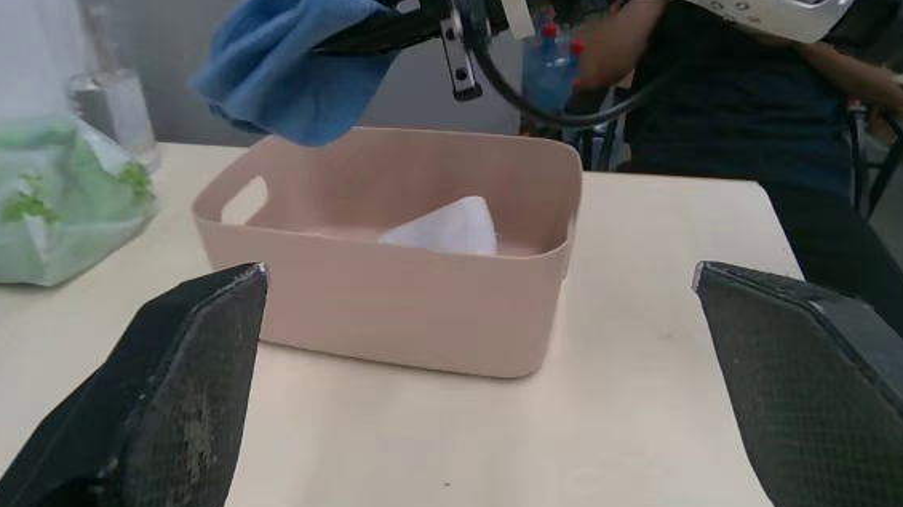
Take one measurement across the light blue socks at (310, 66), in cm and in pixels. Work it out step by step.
Actual size: about 7.9 cm
Edges: (225, 18), (371, 101)
Size in pixels = sqrt((371 - 225)^2 + (101 - 18)^2) = 168 px
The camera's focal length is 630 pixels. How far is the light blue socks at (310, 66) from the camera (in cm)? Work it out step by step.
Depth = focal length * actual size / size in pixels = 630 * 7.9 / 168 = 29.6 cm
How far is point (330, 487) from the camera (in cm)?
32.8
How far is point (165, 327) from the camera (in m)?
0.072
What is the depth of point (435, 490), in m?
0.325
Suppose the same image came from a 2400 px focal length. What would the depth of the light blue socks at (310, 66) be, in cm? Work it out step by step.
Depth = focal length * actual size / size in pixels = 2400 * 7.9 / 168 = 112.9 cm
